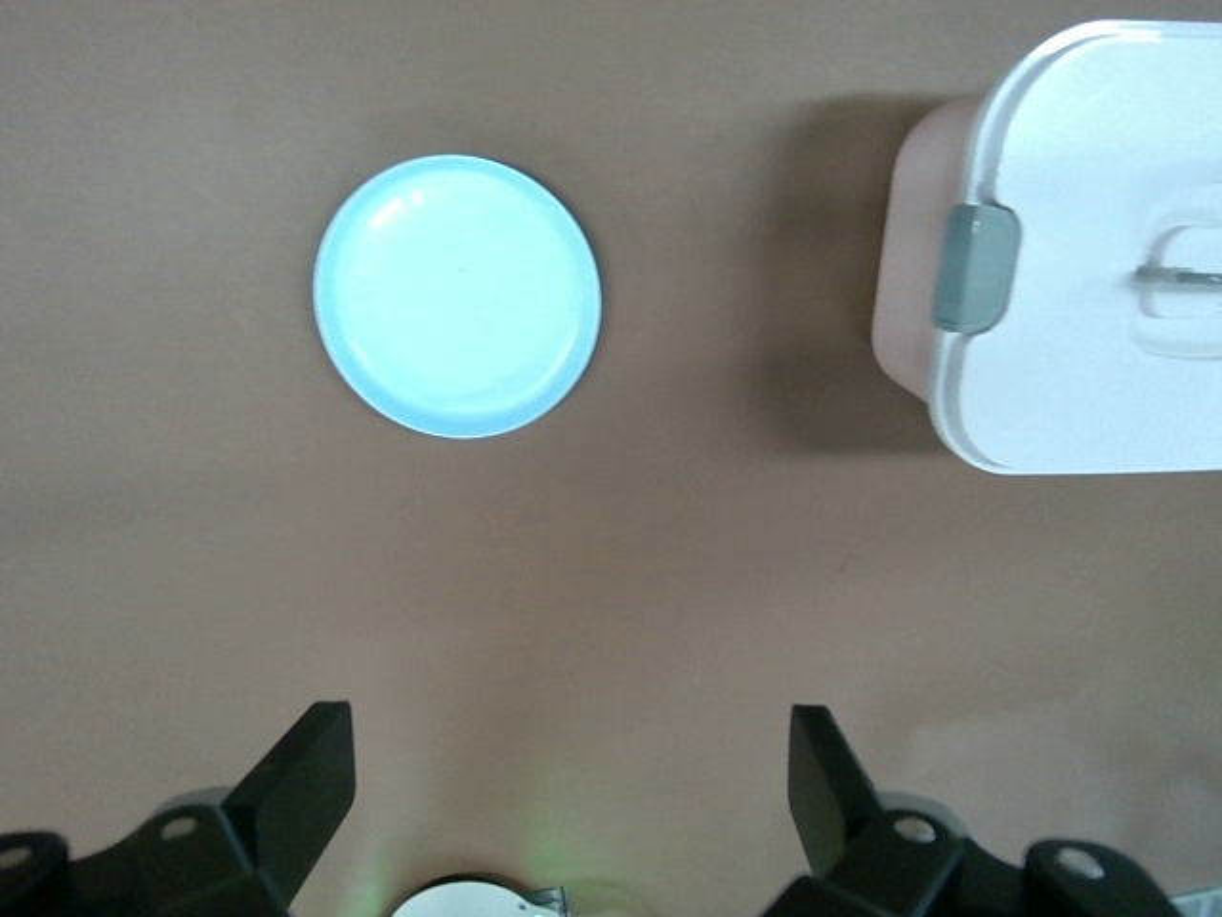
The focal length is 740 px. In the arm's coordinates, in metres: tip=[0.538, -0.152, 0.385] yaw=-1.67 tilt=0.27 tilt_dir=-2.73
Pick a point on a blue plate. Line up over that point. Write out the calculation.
Blue plate: pixel (459, 295)
Where the gripper would land: (527, 385)
Gap right in the picture ≈ -0.043 m
Gap up in the picture ≈ 0.064 m
Picture right, in the arm's axes = (cos(yaw), sin(yaw)) = (cos(-1.67), sin(-1.67)) = (-0.099, -0.995)
Picture up, in the arm's axes = (-sin(yaw), cos(yaw)) = (0.995, -0.099)
Move = gap right × picture right + gap up × picture up = -0.043 × (-0.099, -0.995) + 0.064 × (0.995, -0.099) = (0.068, 0.036) m
Goal = tip + move = (0.538, -0.152) + (0.068, 0.036) = (0.606, -0.116) m
Distance to move = √(0.068² + 0.036²) = 0.077 m
Already lined up (within 0.02 m)? 0.077 ≥ 0.02, so no
